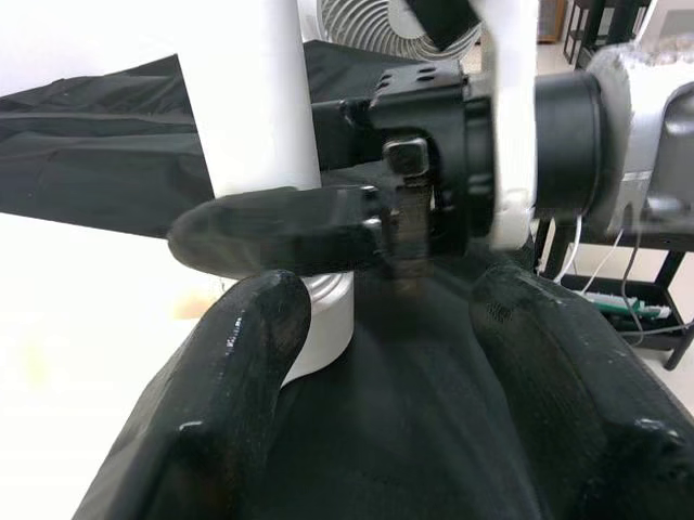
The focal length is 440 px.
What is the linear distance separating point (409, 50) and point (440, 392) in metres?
0.491

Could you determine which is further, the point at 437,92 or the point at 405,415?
the point at 405,415

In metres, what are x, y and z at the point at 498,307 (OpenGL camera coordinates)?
(0.028, -0.010, -0.085)

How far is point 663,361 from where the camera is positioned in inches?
35.48

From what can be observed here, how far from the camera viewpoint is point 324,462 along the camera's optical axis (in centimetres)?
14.3

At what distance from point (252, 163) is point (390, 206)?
46 mm

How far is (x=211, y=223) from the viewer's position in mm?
126

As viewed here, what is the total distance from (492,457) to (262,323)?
103 millimetres

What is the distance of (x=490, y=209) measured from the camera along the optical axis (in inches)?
4.76

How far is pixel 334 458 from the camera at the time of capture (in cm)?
14.4

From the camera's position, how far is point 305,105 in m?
0.137

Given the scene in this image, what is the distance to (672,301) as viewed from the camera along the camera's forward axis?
2.914ft

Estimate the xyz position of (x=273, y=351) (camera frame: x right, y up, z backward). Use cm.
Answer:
(-1.4, -1.7, -7.8)

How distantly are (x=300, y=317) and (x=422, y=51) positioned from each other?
53.2 cm

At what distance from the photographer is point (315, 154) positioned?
14.6cm

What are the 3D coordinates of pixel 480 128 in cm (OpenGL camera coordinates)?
(3.4, 3.3, -11.5)

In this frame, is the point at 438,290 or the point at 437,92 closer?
the point at 437,92

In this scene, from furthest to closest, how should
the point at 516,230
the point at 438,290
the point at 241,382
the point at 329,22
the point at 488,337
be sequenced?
the point at 329,22 > the point at 438,290 > the point at 516,230 > the point at 488,337 > the point at 241,382

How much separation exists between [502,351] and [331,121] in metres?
0.102

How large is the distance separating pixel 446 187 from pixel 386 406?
0.274ft

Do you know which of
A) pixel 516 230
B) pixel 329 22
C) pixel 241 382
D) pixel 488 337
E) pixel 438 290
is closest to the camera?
pixel 241 382

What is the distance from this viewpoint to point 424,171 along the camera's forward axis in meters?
0.117

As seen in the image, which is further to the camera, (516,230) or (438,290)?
(438,290)
